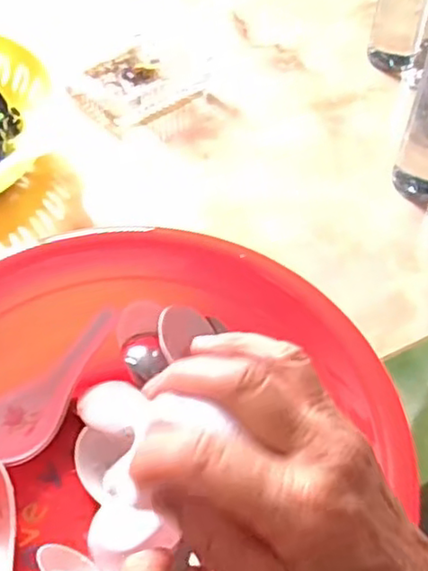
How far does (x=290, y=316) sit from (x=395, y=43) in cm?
40.0

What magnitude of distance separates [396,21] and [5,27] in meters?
0.422

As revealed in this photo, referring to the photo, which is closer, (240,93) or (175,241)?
(175,241)

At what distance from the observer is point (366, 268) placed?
557 mm

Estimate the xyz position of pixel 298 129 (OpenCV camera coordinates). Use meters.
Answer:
(0.085, -0.156, 0.660)

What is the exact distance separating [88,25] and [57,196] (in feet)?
0.820

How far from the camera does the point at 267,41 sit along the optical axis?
0.766 metres

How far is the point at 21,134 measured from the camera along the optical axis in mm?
632

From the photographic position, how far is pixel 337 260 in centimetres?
56.8

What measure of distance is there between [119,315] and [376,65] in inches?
17.97

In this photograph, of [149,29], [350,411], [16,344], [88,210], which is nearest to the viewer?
[350,411]

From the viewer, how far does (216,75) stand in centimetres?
70.9

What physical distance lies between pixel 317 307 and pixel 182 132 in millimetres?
313

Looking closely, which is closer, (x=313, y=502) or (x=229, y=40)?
(x=313, y=502)

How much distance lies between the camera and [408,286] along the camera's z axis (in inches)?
21.27

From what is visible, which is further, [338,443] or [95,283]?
[95,283]

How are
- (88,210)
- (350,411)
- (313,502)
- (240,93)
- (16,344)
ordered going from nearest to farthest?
1. (313,502)
2. (350,411)
3. (16,344)
4. (88,210)
5. (240,93)

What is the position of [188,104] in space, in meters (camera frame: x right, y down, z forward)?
(-0.026, -0.185, 0.684)

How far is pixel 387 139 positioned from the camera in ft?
2.133

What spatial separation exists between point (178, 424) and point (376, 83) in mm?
564

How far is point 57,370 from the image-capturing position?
451mm

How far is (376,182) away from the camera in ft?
2.016

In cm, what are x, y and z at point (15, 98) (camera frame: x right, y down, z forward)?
(-18.9, -17.8, 64.1)
